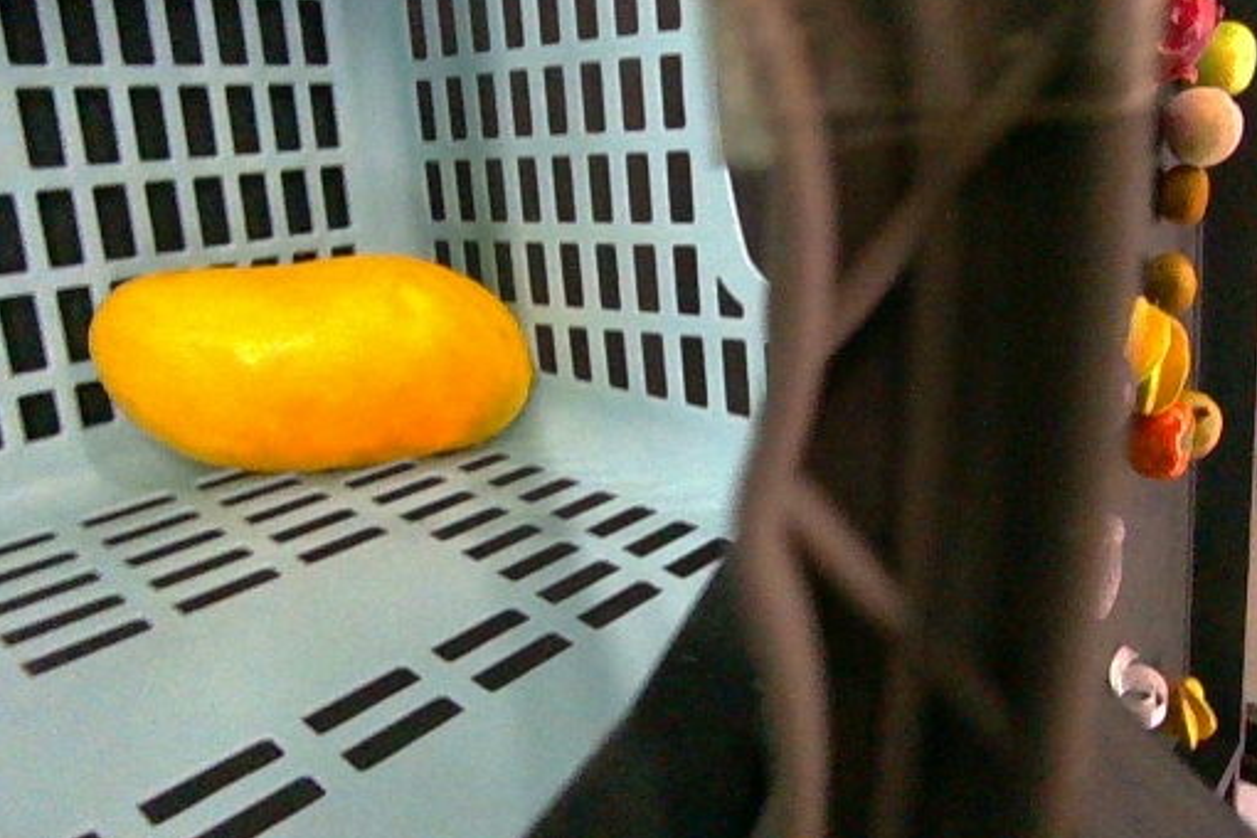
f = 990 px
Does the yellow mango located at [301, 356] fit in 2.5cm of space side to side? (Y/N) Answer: N.
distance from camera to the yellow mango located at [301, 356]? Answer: The camera sees the yellow mango located at [301, 356] at a depth of 276mm.
